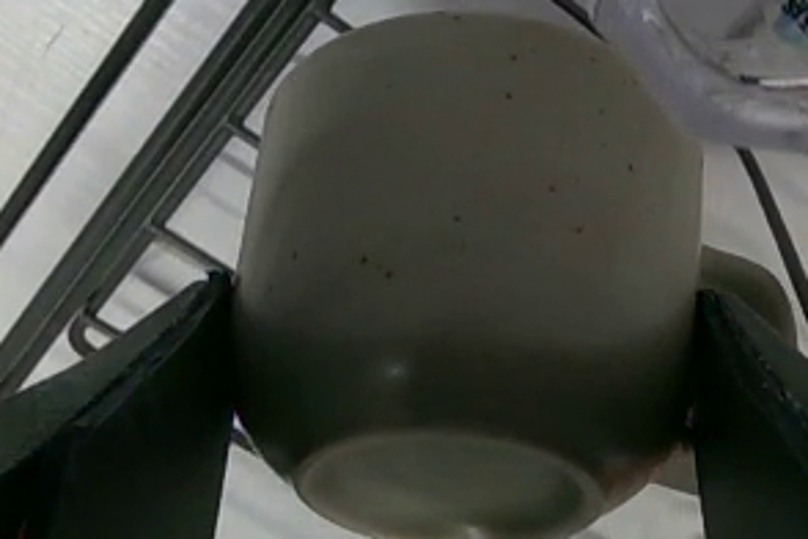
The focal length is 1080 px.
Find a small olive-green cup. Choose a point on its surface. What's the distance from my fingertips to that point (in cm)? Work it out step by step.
Where the fingertips would meet: pixel (469, 311), depth ~ 14.9 cm
Small olive-green cup: pixel (460, 232), depth ~ 12.2 cm
Ahead = object depth - fingertip depth = 12.2 - 14.9 = -2.7 cm
Right of the fingertips ~ 0.0 cm
Down from the fingertips ~ -1.2 cm
Distance = sqrt(ahead**2 + right**2 + down**2) = sqrt((-2.7)**2 + 0.0**2 + (-1.2)**2) = 3.0 cm
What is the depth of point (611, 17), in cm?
11.8
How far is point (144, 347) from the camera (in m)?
0.116
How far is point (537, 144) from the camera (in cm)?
12.9
